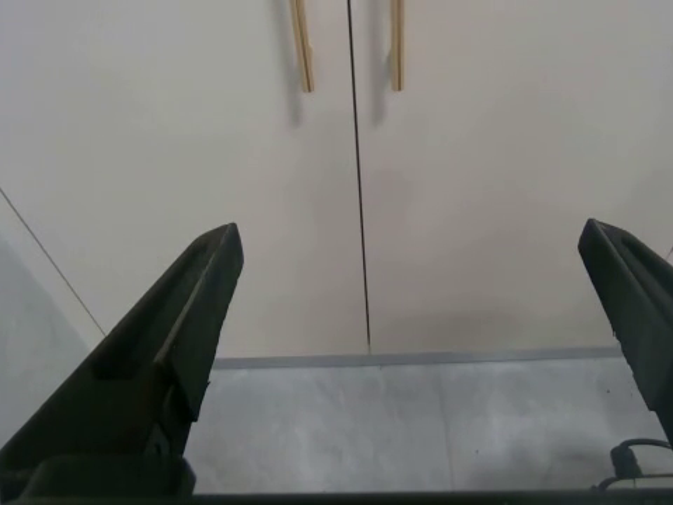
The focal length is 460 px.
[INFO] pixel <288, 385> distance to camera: 75.1 centimetres
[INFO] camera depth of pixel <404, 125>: 41.6 centimetres
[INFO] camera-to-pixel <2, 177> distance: 48.6 centimetres
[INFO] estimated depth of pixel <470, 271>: 54.3 centimetres
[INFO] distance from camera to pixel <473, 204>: 47.4 centimetres
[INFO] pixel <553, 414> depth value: 68.5 centimetres
